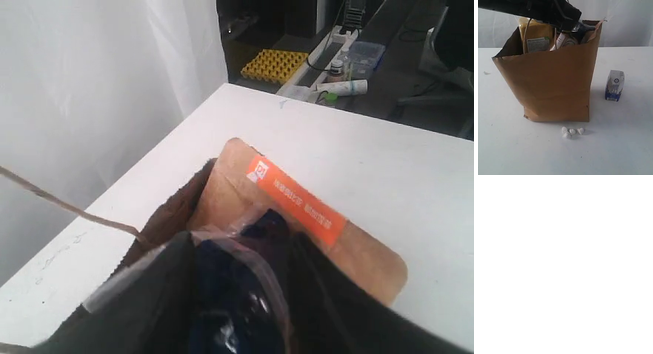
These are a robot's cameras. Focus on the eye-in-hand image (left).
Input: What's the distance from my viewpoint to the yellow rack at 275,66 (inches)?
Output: about 93.8 in
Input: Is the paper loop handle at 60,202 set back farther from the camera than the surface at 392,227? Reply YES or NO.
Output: YES
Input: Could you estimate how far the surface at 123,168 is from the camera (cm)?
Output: about 74.0 cm
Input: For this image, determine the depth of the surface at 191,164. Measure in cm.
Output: about 65.4 cm
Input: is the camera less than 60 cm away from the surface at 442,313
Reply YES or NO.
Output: YES
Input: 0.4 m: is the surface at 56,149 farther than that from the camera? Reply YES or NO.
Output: YES
